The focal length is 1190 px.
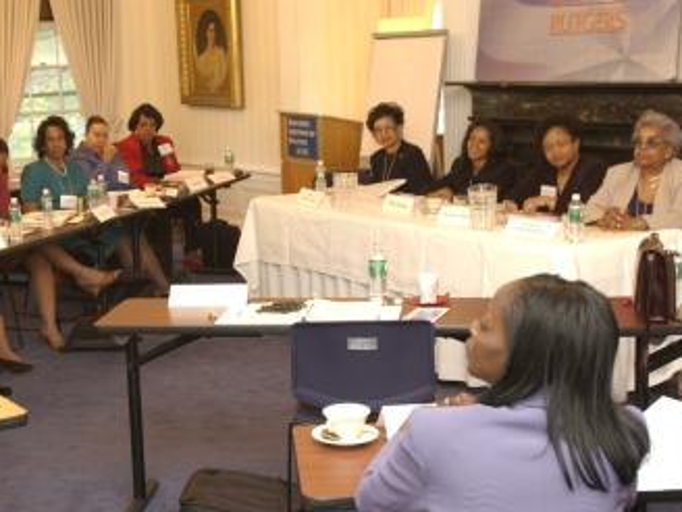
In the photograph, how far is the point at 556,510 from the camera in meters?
2.13

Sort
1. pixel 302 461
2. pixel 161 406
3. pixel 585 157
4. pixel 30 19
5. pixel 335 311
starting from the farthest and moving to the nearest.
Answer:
1. pixel 30 19
2. pixel 585 157
3. pixel 161 406
4. pixel 335 311
5. pixel 302 461

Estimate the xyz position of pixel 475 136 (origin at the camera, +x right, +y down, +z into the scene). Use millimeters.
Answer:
(803, -727, 7344)

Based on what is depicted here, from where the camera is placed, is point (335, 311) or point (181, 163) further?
point (181, 163)

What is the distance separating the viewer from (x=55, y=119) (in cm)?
776

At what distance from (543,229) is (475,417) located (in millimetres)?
3445

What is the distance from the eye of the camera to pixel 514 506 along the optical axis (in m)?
2.13

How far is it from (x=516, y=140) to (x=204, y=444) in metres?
3.60

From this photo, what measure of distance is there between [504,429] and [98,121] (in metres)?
6.79

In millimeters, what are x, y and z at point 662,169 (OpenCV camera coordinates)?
(1552, -422, 6000)

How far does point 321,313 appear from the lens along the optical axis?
14.3 feet

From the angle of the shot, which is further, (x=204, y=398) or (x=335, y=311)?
(x=204, y=398)

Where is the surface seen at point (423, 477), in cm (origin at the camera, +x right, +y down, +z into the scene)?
(15, 41, 220)

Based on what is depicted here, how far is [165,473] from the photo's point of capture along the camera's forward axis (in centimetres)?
485

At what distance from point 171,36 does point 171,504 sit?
24.2 feet

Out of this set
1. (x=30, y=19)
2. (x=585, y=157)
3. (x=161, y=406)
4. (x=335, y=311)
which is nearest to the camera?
(x=335, y=311)

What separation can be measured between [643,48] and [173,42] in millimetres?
5380

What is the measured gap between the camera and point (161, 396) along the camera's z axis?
5877 mm

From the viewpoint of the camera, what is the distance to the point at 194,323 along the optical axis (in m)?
4.27

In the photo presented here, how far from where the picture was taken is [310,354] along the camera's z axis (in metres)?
3.99

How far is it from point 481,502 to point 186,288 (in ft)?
8.74

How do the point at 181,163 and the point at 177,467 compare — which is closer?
the point at 177,467

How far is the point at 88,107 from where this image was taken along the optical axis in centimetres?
1101
